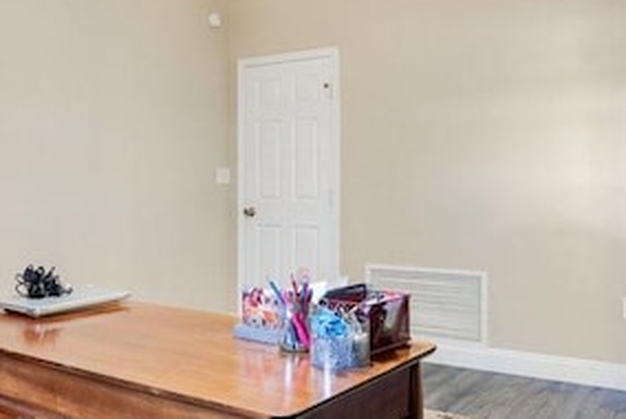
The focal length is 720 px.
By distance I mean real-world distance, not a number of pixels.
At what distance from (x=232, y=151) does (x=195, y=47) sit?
82 cm

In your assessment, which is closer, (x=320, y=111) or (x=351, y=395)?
(x=351, y=395)

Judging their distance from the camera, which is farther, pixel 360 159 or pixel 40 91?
pixel 360 159

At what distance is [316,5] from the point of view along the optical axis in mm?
4972

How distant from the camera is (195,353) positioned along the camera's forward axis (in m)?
1.60

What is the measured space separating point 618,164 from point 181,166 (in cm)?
272

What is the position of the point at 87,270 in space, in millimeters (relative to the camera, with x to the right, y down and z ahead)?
(-1361, 362, 4238)

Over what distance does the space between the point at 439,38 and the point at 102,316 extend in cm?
317

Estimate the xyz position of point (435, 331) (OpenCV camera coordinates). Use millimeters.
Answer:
(745, 757, 4608)

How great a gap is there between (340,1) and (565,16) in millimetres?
1449

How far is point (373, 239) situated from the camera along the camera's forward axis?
481 cm

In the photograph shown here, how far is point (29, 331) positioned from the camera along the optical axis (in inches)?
71.6

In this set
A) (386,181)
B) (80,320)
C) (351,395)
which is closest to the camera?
(351,395)

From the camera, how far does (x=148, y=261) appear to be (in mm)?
4703

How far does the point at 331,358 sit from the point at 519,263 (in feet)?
10.1

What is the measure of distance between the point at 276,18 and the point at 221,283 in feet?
6.47

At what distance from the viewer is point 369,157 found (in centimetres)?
480

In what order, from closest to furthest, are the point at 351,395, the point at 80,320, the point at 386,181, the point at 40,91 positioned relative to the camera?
the point at 351,395 < the point at 80,320 < the point at 40,91 < the point at 386,181

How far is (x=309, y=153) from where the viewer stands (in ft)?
16.6

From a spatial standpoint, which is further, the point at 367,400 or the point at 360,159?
the point at 360,159

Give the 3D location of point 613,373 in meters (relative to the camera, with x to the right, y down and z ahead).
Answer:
(1.61, 0.89, 4.12)

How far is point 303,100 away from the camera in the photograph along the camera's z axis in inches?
199

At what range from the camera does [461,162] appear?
448cm
